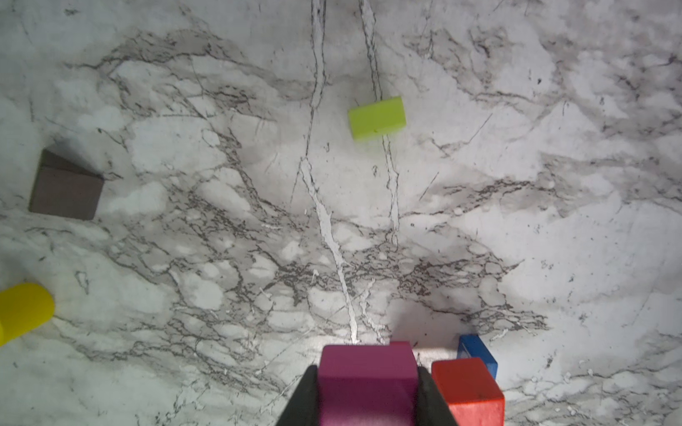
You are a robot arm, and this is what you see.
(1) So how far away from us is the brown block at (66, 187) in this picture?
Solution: 18.7 centimeters.
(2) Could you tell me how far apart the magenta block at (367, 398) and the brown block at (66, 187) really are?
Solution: 21.4 centimeters.
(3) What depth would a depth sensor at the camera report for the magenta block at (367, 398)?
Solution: 8.0 centimeters.
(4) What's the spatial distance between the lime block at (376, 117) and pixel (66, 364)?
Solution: 27.7 centimeters.
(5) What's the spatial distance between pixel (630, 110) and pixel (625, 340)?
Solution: 16.3 centimeters.
